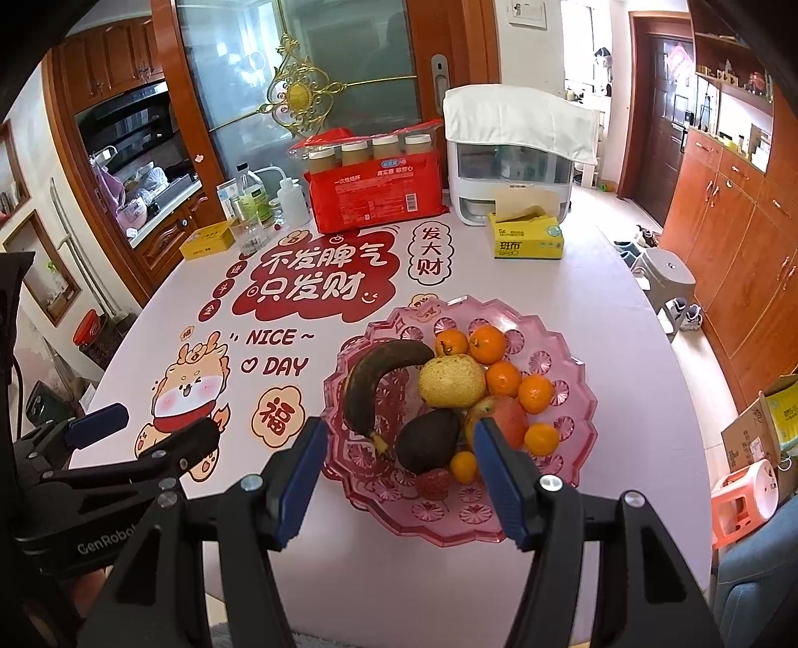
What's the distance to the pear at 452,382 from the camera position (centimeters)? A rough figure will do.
30 cm

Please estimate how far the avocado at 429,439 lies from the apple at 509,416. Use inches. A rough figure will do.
3 in

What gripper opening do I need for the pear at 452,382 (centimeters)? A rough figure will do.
7 cm

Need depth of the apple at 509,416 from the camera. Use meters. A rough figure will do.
0.27 m

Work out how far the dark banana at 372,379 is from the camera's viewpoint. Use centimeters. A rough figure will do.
31 cm

